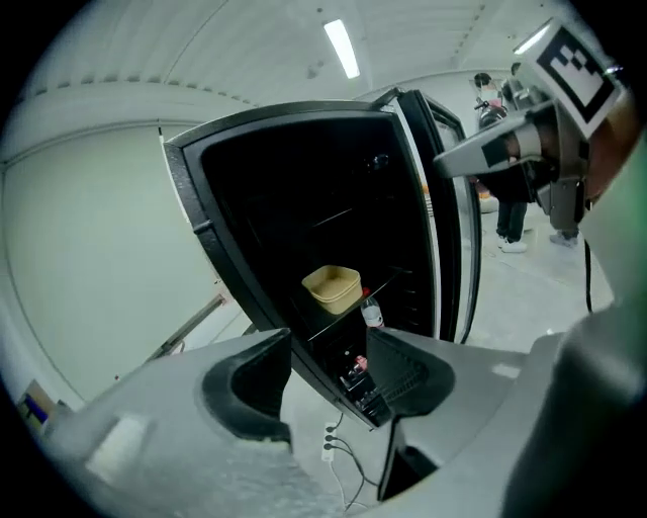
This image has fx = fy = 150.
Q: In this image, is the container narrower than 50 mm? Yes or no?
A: No.
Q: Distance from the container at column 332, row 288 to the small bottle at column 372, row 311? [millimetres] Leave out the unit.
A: 177
